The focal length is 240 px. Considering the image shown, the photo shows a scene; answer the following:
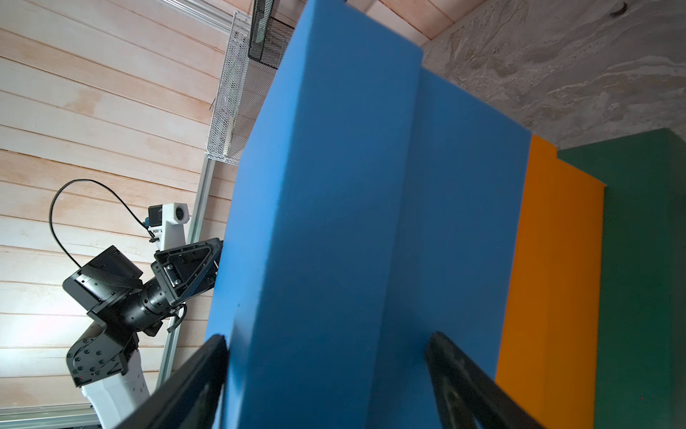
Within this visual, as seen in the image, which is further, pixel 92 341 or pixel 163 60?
pixel 163 60

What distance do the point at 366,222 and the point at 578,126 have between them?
0.369 metres

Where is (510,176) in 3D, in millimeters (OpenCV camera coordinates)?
(79, -14, 104)

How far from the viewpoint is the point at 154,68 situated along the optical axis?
0.611m

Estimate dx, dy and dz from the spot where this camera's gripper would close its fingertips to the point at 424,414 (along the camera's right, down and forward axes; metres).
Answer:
(0.034, 0.019, -0.007)

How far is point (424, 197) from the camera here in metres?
0.087

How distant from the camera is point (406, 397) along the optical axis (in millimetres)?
86

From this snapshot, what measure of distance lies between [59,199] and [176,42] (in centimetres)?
45.3

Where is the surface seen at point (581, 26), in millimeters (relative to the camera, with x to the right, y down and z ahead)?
(318, -216, 303)

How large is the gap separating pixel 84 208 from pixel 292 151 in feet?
2.514

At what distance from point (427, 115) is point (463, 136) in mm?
19

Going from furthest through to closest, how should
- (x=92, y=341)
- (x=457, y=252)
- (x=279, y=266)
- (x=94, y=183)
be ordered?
(x=94, y=183) > (x=92, y=341) > (x=457, y=252) > (x=279, y=266)

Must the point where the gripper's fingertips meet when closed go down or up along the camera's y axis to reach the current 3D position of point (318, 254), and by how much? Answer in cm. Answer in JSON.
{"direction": "up", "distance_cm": 3.8}

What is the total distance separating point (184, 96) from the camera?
0.645 meters

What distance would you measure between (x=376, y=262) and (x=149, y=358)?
33.32 inches

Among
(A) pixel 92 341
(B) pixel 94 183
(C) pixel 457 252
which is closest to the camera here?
(C) pixel 457 252

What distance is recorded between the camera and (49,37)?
1.716 ft

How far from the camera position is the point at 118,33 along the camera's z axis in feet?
1.884

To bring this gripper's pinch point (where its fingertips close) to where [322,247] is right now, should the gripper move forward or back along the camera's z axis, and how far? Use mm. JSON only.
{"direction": "back", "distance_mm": 23}

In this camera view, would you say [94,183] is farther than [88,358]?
Yes

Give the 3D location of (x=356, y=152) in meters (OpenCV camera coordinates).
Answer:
(0.008, -0.017, 0.075)

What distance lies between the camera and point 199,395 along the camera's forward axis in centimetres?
7.6

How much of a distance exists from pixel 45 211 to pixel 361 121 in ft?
2.616

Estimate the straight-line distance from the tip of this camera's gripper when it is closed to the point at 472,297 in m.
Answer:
0.060

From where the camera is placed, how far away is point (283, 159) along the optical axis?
0.226 feet

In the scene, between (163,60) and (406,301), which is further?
(163,60)

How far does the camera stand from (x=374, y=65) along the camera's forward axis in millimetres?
76
